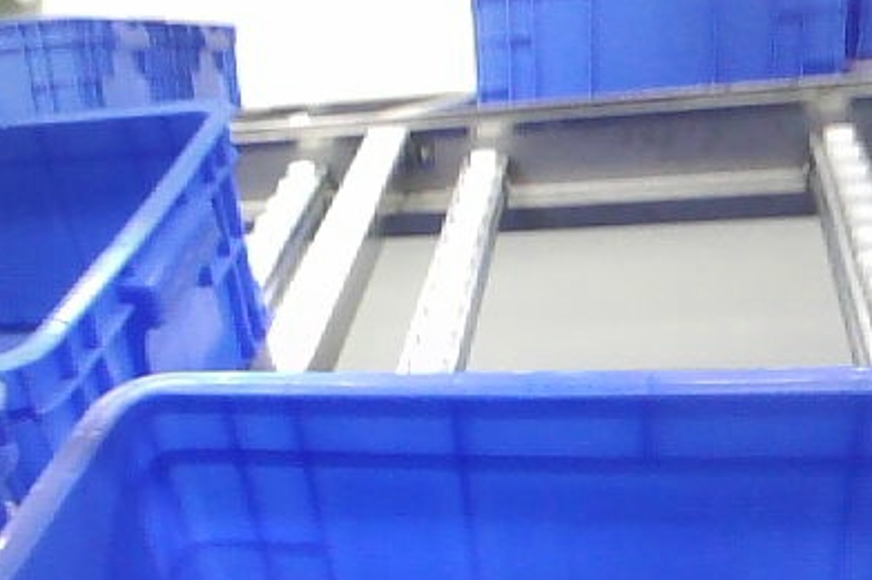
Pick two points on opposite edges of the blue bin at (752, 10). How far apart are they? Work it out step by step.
Actual size ≈ 42.5 cm
Edges: (477, 36), (846, 3)
Size in the image = √((846 - 477)² + (36 - 3)²) = 370 px
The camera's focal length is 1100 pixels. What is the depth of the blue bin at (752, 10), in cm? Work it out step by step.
Depth = focal length × actual size / size in the image = 1100 × 42.5 / 370 = 126.4 cm
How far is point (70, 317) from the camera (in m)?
0.513
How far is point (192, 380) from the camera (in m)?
0.448
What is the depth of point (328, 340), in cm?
78.4
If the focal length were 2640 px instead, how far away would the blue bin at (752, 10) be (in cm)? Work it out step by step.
Depth = focal length × actual size / size in the image = 2640 × 42.5 / 370 = 303.2 cm
